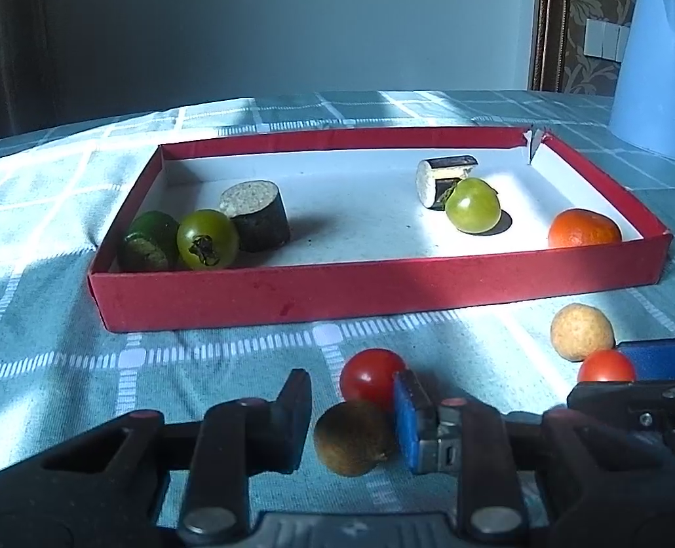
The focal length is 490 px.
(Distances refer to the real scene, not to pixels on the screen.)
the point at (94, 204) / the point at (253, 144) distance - 131 mm
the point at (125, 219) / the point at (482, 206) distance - 210 mm
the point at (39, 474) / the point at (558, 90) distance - 1158 mm
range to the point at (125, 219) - 260 mm
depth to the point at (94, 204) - 336 mm
